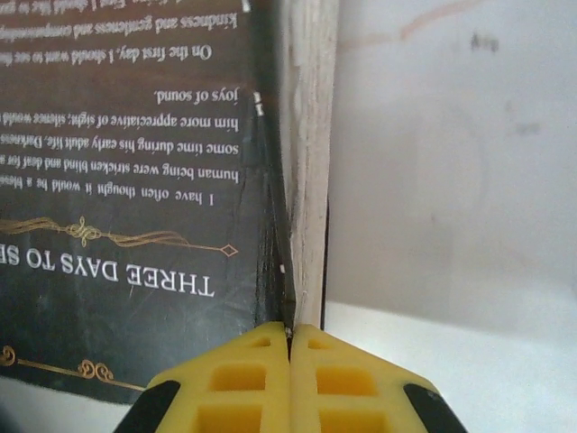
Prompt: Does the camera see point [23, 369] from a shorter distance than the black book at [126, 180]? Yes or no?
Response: No.

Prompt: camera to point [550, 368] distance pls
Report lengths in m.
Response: Point [550, 368] sits about 0.10 meters away.

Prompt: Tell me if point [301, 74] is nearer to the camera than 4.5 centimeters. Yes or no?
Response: No.

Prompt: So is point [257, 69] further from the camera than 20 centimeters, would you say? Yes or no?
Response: No.

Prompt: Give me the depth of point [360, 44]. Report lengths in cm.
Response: Estimated at 9 centimeters.

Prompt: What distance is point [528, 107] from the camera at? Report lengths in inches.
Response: Depth: 3 inches.

